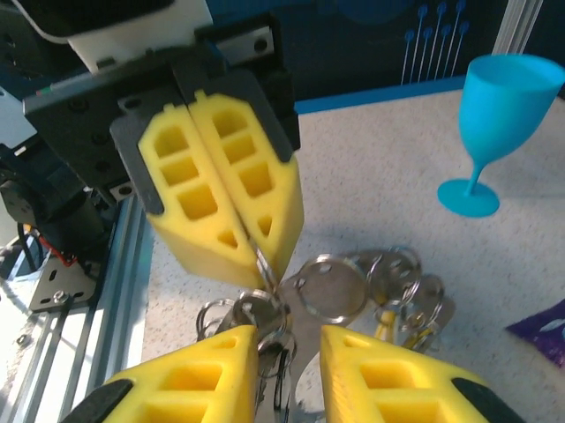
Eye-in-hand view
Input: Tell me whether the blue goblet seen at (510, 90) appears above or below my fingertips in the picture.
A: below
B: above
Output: B
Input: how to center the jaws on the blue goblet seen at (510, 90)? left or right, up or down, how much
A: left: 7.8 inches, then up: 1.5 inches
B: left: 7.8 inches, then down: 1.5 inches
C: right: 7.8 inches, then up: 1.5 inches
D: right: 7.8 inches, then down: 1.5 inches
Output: C
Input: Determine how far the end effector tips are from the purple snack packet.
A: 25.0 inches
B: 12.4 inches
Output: B
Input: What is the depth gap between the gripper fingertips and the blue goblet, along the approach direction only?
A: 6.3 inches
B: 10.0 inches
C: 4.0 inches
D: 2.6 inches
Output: B
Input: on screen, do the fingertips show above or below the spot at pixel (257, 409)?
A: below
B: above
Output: B
